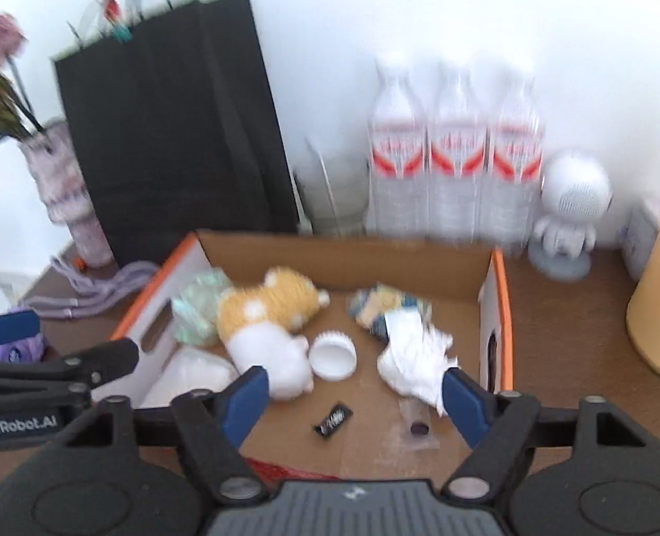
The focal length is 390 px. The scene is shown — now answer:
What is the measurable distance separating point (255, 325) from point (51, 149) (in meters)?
0.389

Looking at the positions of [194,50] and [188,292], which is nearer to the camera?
[194,50]

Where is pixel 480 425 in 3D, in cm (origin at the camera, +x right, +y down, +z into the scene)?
(3.9, 4.2, 9.1)

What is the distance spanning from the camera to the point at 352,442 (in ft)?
0.921

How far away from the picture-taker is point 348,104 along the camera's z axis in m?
0.411

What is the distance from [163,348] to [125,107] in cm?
26.2

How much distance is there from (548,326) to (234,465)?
36.2 cm

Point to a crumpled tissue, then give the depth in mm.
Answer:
[413, 355], 298 mm

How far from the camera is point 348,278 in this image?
39.8 cm

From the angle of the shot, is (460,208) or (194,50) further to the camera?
(460,208)

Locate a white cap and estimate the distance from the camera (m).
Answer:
(333, 355), 0.325 m

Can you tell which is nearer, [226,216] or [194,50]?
[194,50]

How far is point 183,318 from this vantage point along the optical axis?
358 millimetres

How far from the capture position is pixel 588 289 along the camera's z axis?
1.203 feet

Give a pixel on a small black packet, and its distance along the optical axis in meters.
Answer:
(333,420), 0.295 meters

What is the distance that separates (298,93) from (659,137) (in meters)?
0.433

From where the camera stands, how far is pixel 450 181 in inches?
14.97

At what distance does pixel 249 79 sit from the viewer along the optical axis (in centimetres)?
36.9

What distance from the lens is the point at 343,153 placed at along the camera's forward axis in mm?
453

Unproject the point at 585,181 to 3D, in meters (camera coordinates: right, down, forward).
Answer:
(0.255, -0.091, 0.325)
